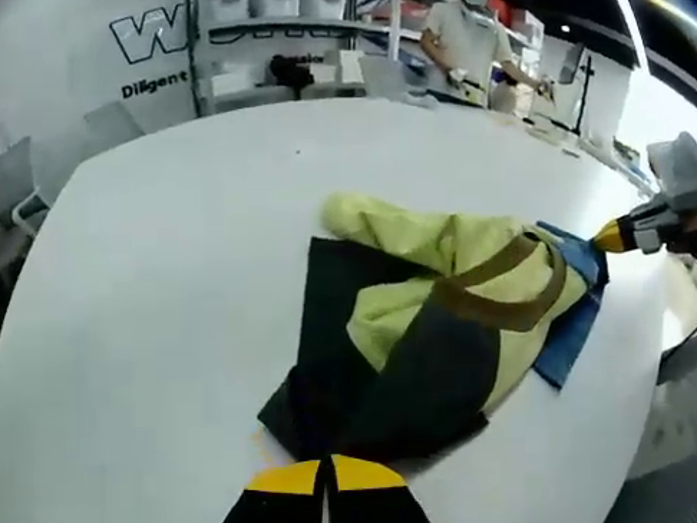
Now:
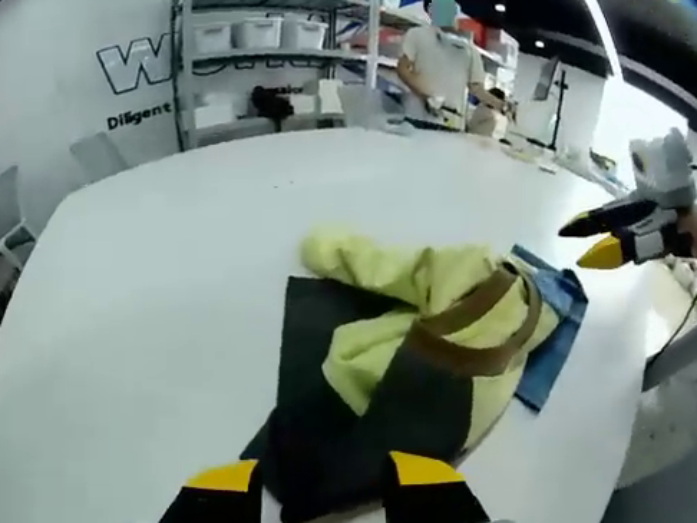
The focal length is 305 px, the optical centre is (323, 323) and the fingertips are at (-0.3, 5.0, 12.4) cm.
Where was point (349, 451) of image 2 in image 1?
[368, 407]
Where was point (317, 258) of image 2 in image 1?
[340, 221]
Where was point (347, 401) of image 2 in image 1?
[368, 359]
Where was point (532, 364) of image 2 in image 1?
[552, 339]
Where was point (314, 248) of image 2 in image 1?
[336, 211]
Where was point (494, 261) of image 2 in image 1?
[516, 231]
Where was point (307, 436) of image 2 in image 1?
[329, 396]
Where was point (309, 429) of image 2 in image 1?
[328, 384]
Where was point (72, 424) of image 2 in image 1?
[87, 394]
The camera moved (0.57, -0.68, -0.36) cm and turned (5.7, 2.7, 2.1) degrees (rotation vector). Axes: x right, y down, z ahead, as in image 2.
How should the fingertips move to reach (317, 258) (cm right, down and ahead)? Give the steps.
Match in image 1: (340, 221)
Lens distortion: small
Corrected for the turn = (340, 221) rotated by (-5.7, -2.7, -2.1) degrees = (322, 254)
Disparity in x = 322 − 317 = 5 px, too small to triangulate
Depth by eye ≈ 29.9 cm
Right of the camera = (x − centre x) × depth ÷ focal length = (317 − 323) × 29.9 ÷ 305 = -0.6 cm
Down from the camera = (y − centre y) × depth ÷ focal length = (258 − 323) × 29.9 ÷ 305 = -6.4 cm
From the fingertips = (right, down, depth) − fingertips = (-0.6, -6.4, 29.9) − (-0.3, 5.0, 12.4) = (-0.3, -11.4, 17.5) cm
If I closed now, would that point be between the fingertips? no
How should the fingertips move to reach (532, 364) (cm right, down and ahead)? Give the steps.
Match in image 1: (552, 339)
Lens distortion: too large to triangulate
Depth by eye ≈ 22.2 cm
Right of the camera ≈ 18.6 cm
Down from the camera ≈ 3.6 cm
From the fingertips = (right, down, depth) − fingertips = (18.6, 3.6, 22.2) − (-0.3, 5.0, 12.4) = (18.9, -1.4, 9.8) cm
If I closed now, would that point be between the fingertips? no
